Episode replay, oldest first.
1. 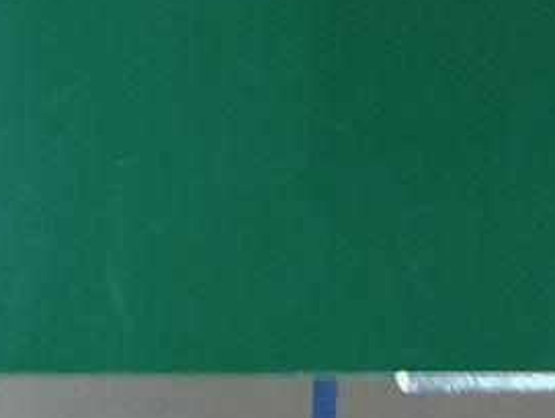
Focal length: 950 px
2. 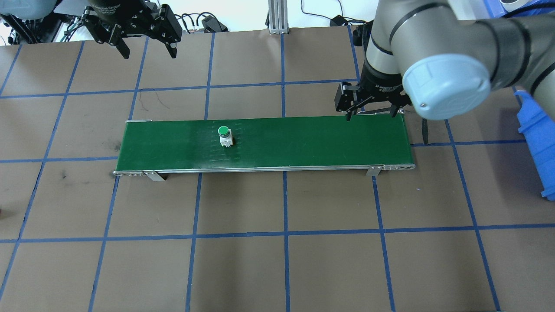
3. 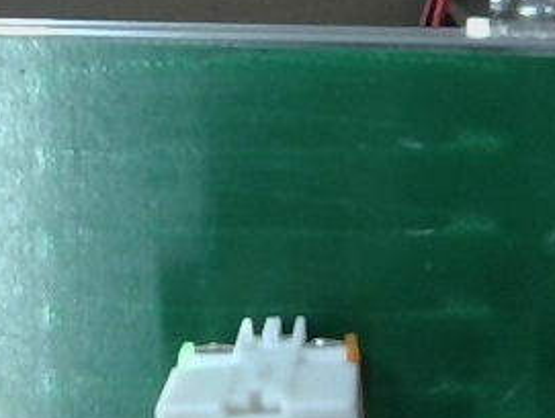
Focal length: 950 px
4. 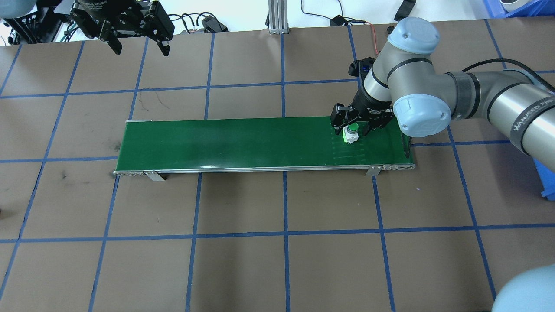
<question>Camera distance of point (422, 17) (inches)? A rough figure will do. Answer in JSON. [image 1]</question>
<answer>{"answer_in": 12}</answer>
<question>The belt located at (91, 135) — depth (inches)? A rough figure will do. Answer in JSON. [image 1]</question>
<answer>{"answer_in": 12}</answer>
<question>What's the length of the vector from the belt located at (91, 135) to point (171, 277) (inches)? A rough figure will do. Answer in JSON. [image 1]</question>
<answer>{"answer_in": 2}</answer>
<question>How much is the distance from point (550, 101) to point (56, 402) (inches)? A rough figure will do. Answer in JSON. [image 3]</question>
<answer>{"answer_in": 4}</answer>
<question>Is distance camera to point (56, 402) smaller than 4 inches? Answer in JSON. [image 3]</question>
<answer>{"answer": false}</answer>
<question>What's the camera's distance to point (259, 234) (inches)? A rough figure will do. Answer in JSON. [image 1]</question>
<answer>{"answer_in": 12}</answer>
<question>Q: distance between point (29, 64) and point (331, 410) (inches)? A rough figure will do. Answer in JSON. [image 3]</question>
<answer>{"answer_in": 3}</answer>
